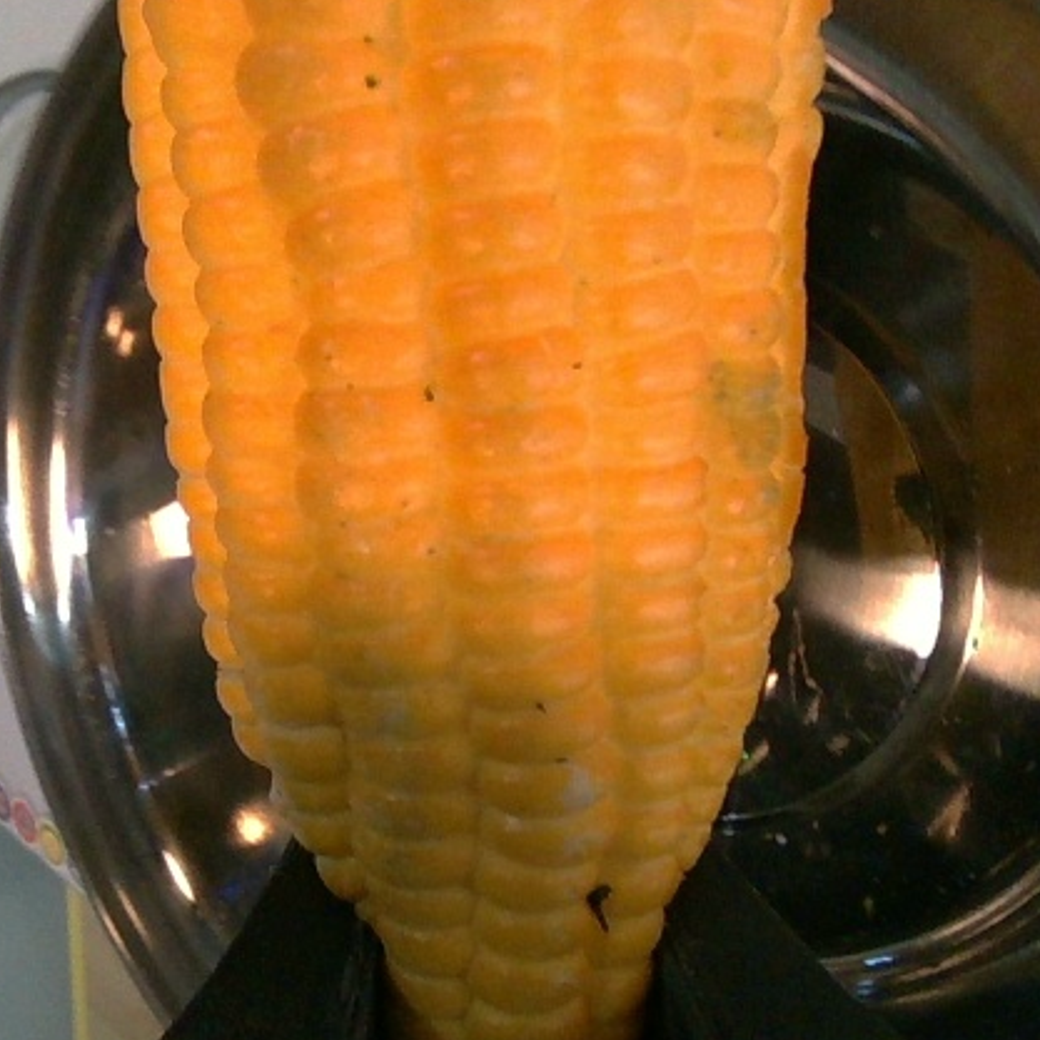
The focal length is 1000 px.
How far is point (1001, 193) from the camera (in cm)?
9.9
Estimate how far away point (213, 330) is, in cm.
6.5
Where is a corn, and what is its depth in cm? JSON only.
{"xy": [472, 173], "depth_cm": 5.9}
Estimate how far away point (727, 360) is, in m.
0.063
